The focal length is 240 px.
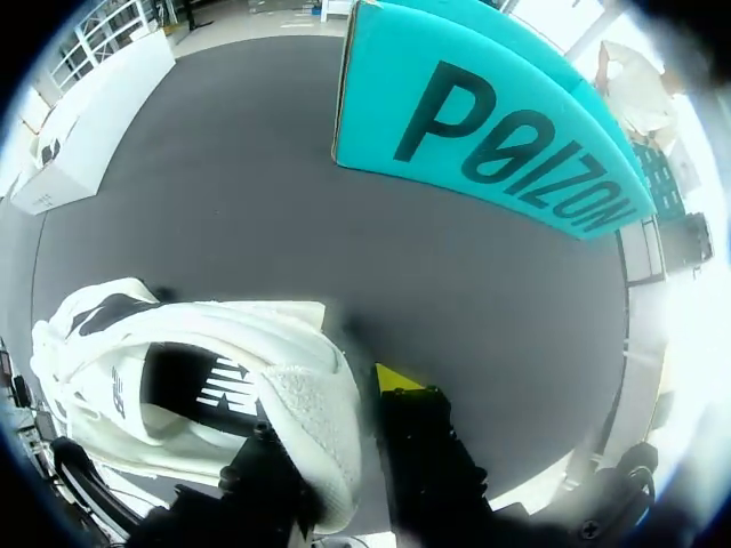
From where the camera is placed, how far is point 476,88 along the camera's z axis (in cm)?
9.9

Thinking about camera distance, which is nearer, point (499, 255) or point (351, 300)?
point (351, 300)

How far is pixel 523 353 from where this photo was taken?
0.206 meters

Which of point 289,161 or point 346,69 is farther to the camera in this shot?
point 289,161

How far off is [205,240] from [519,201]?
314mm

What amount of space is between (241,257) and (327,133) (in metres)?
0.148

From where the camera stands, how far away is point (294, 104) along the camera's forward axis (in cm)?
21.4

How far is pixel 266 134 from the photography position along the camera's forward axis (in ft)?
0.665

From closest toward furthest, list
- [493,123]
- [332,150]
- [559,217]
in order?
1. [493,123]
2. [332,150]
3. [559,217]

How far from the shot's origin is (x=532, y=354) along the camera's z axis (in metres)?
0.208

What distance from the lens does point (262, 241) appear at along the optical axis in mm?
186

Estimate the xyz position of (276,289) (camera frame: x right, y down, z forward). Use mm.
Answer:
(-63, 11, 182)

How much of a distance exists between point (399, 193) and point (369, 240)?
5.6 centimetres

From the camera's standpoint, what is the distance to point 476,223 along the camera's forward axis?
220 millimetres

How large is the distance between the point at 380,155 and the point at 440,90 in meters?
0.084

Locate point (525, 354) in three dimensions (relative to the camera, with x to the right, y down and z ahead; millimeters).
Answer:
(184, 86, 207)

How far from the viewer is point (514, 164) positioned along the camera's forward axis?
0.519 ft

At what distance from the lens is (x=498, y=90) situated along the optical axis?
0.095 meters

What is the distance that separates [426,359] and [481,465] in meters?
0.162

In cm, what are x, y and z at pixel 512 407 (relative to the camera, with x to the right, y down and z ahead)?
(16.9, 14.4, 19.5)

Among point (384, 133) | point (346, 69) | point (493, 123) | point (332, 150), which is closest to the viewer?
point (346, 69)

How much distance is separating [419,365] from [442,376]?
26mm

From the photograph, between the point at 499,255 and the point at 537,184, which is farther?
the point at 499,255
